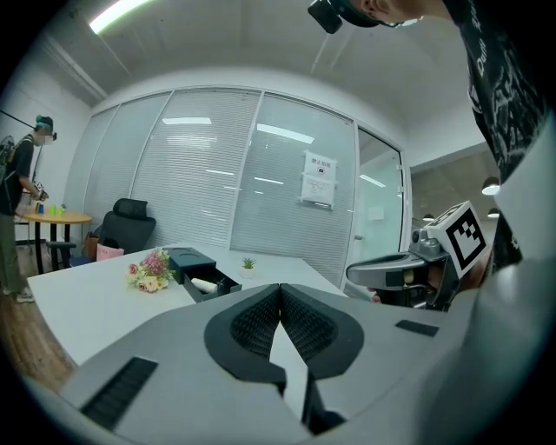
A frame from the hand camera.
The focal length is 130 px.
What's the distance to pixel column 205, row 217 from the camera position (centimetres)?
99.9 cm
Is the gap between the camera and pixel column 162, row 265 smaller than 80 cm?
yes
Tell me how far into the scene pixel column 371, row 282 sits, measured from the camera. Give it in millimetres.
139 mm
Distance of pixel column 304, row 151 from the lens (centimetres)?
115.4 cm
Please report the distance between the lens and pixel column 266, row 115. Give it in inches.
43.2 in
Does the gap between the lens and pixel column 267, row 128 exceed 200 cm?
no
